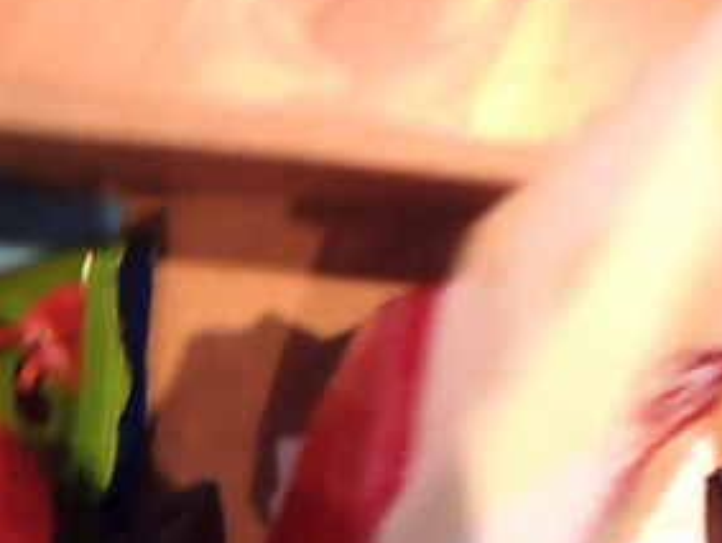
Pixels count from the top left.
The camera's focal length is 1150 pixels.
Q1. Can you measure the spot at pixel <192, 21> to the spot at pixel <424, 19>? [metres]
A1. 0.041 metres

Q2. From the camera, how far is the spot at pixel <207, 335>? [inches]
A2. 7.8 inches

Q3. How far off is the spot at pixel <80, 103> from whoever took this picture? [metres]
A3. 0.135 metres

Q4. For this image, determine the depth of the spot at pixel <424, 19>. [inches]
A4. 8.1 inches

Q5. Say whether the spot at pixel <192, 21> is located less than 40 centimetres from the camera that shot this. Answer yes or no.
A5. yes

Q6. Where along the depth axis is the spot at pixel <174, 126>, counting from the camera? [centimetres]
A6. 13.5 centimetres

